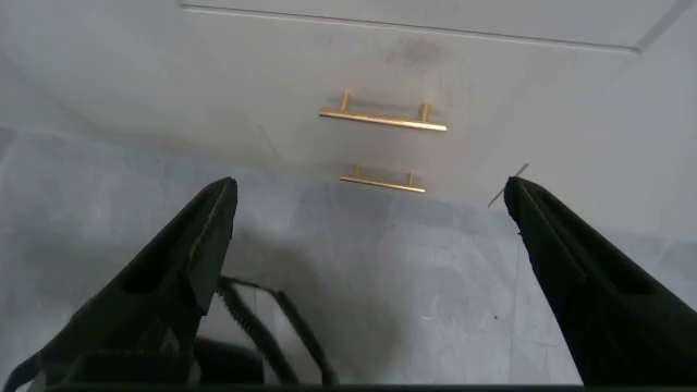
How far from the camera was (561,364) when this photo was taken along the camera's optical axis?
0.702 m

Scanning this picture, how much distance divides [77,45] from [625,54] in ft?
1.794

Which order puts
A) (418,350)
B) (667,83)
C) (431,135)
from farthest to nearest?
(418,350)
(431,135)
(667,83)

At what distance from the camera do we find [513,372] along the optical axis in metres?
0.707

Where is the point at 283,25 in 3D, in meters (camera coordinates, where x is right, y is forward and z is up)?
(-0.055, 0.312, 0.149)

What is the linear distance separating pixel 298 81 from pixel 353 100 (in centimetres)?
6.4

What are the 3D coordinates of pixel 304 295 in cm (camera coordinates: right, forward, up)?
(-9.5, 80.0, -22.7)

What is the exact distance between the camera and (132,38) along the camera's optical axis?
374 millimetres

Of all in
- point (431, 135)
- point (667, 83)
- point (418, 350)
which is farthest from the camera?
point (418, 350)

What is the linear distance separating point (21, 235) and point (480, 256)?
1.156 meters

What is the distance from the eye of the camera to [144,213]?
896 millimetres

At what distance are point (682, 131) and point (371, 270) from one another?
570 mm

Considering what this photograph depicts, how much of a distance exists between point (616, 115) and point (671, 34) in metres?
0.106

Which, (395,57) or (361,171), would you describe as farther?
(361,171)

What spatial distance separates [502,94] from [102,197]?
98.1 cm

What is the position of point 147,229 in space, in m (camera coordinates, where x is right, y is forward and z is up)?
(-0.499, 0.887, -0.087)

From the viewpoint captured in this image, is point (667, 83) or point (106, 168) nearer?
point (667, 83)

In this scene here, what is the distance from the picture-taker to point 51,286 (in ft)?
2.918

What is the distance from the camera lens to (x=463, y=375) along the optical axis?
709 mm

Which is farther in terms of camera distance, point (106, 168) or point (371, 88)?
point (106, 168)

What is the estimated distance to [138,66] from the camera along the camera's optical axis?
0.424 metres

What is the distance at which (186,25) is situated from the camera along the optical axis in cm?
33.8

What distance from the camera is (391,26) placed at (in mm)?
292
